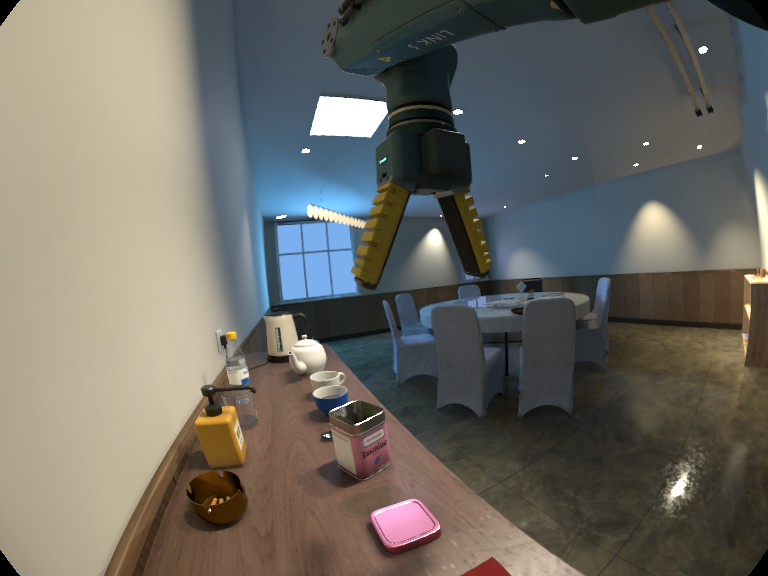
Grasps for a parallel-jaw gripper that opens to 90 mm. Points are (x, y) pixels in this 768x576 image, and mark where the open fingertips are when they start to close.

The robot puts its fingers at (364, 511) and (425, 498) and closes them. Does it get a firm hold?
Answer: No

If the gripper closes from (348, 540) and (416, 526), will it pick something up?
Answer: No

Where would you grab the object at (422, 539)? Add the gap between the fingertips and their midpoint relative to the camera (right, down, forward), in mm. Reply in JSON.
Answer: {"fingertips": [[375, 547], [444, 528]], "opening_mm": 89, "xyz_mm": [33, 308, 244]}

